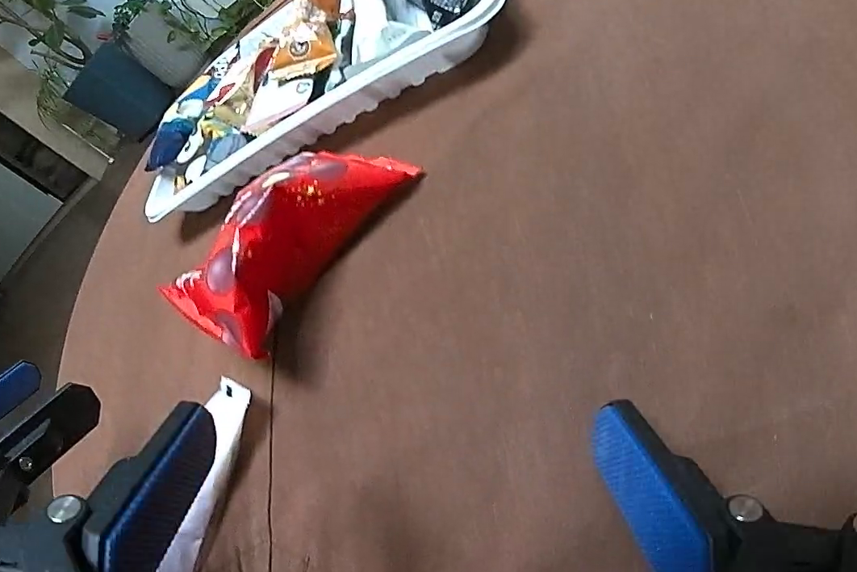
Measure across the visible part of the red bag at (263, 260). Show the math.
Physical size ≈ 10.0 cm
Edge pixels: (202, 332), (356, 155)
Apparent size = √((356 - 202)² + (332 - 155)²) = 235 px
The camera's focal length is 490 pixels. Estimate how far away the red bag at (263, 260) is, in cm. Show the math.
Depth = focal length × physical size / apparent size = 490 × 10.0 / 235 = 20.9 cm
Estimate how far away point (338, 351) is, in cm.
19.5
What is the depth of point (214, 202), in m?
0.326
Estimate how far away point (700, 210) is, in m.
0.134
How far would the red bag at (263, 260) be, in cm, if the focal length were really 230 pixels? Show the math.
Depth = focal length × physical size / apparent size = 230 × 10.0 / 235 = 9.8 cm
